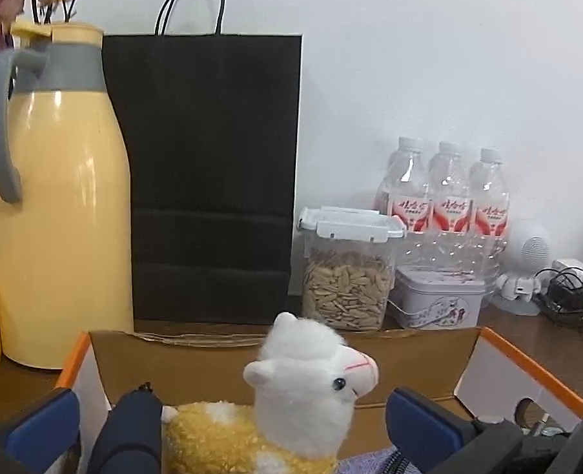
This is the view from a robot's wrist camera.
sensor-to-point (511, 270) distance	66.6 cm
point (164, 201) distance from lens	52.1 cm
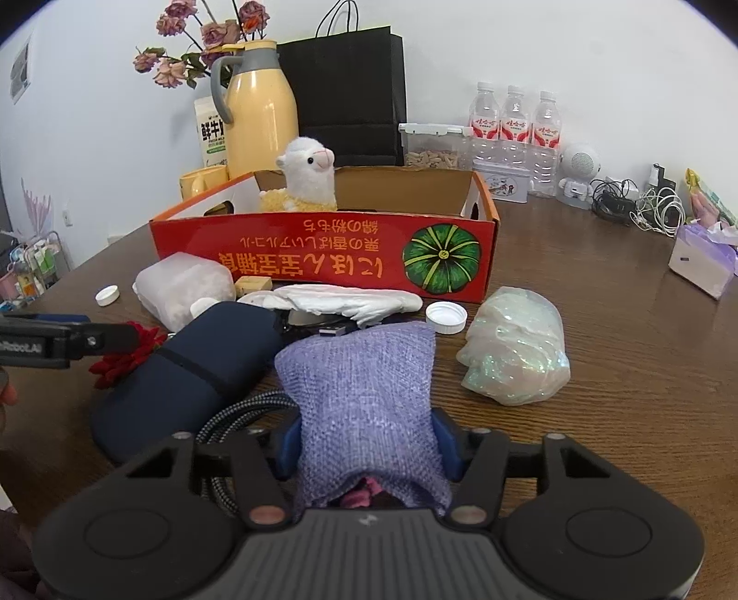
sensor-to-point (94, 371) distance	17.7 cm
point (331, 433) distance from lens	11.4 cm
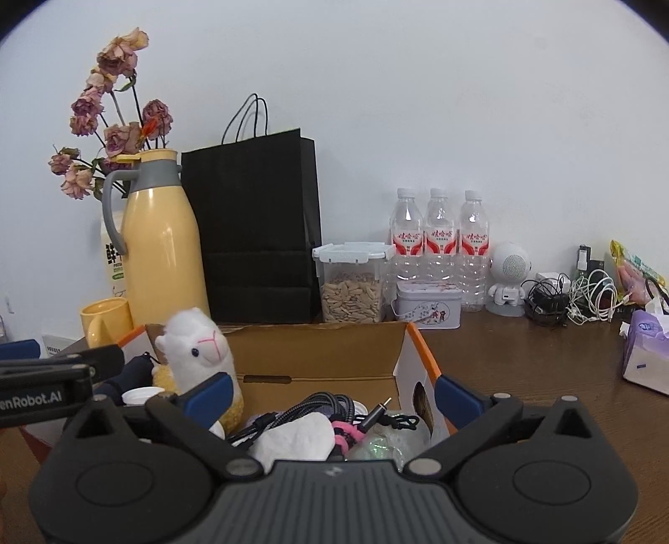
sensor-to-point (279, 90) distance	52.0 cm
point (279, 205) distance from lens	48.1 cm
